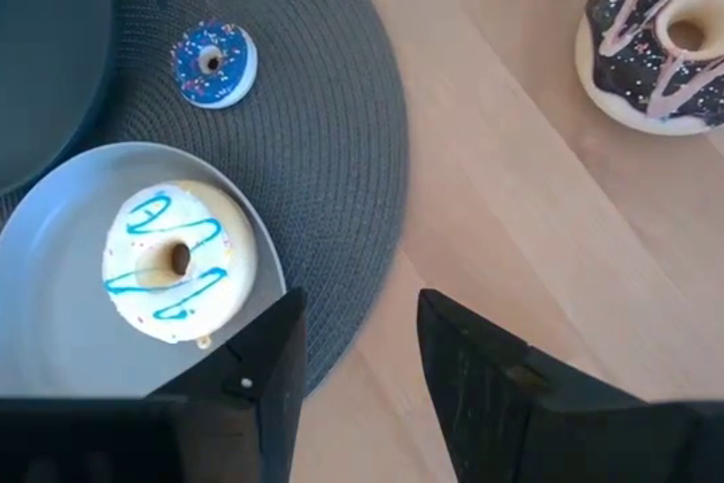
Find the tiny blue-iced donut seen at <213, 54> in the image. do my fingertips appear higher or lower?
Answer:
Lower.
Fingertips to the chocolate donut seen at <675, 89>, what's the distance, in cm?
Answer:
17cm.
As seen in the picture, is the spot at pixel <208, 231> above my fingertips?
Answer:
Yes.
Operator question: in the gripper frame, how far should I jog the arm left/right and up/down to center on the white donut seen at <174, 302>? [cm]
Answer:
9cm left / 5cm down.
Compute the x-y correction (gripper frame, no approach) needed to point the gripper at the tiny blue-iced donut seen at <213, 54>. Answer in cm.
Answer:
7cm left / 7cm up.
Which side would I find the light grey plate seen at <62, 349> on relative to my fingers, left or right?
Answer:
Left.
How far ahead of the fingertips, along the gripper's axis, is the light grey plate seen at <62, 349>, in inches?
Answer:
5in.
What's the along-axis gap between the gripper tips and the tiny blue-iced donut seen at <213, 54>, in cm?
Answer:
16cm.
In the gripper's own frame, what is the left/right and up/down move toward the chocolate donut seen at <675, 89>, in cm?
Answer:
13cm right / 5cm up.
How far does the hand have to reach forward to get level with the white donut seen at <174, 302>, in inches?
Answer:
4in.
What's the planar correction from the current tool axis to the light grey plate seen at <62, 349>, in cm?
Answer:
18cm left / 10cm down.
